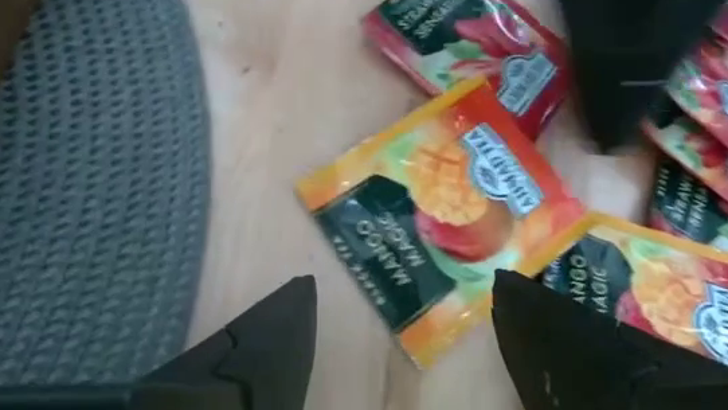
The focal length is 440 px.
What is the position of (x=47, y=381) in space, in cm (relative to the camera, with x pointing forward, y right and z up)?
(10.2, -7.6, -4.2)

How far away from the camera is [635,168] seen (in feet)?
0.56

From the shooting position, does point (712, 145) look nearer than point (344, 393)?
No

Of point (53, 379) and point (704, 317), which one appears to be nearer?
point (53, 379)

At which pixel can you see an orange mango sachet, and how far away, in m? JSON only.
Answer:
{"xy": [445, 223], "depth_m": 0.138}

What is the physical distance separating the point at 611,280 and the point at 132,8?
0.18 m

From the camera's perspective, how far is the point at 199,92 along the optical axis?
0.14 metres

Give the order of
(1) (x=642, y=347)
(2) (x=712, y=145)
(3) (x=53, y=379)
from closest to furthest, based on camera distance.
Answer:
1. (1) (x=642, y=347)
2. (3) (x=53, y=379)
3. (2) (x=712, y=145)

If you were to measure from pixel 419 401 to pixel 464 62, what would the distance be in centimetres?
11.5

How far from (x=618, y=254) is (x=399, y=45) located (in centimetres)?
10.3

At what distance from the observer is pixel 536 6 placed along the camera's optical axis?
0.591ft

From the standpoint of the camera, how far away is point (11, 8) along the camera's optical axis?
11.9cm

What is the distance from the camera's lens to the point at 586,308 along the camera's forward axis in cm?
8.2

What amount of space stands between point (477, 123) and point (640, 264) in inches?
2.77

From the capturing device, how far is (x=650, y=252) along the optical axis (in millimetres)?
144

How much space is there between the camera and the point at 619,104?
134mm

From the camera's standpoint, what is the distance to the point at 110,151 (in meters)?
0.12

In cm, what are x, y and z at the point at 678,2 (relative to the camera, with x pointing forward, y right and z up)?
(12.0, 8.7, 5.6)
